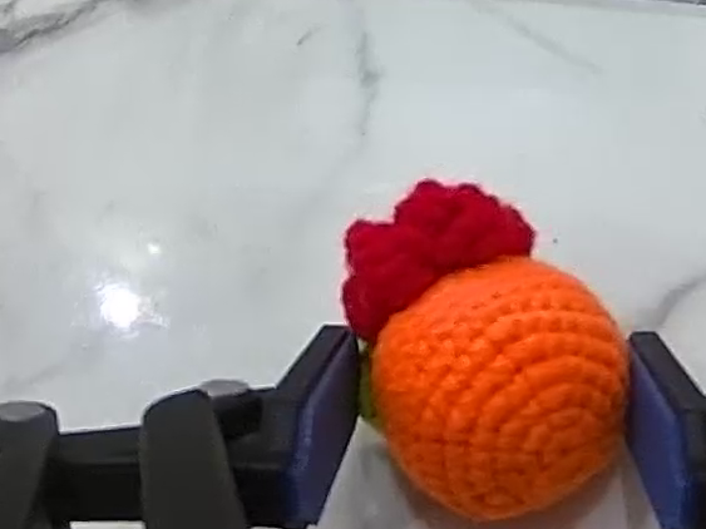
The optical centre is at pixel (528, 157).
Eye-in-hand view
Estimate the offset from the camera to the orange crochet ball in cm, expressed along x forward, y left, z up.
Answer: (11.8, -0.1, -3.1)
